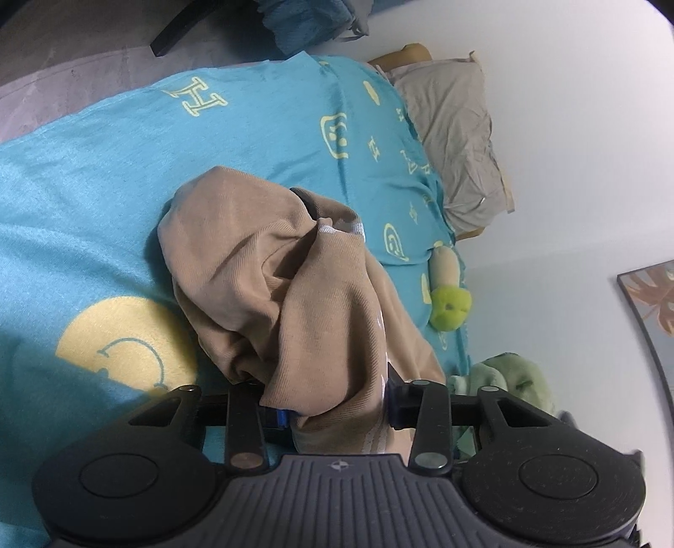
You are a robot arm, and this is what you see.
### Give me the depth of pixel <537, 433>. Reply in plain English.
Pixel <537, 433> is at a depth of 0.062 meters.

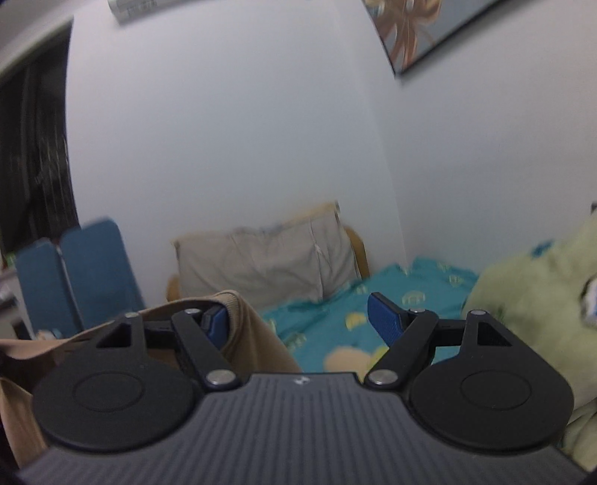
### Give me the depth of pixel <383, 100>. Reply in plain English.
Pixel <383, 100> is at a depth of 1.092 meters.

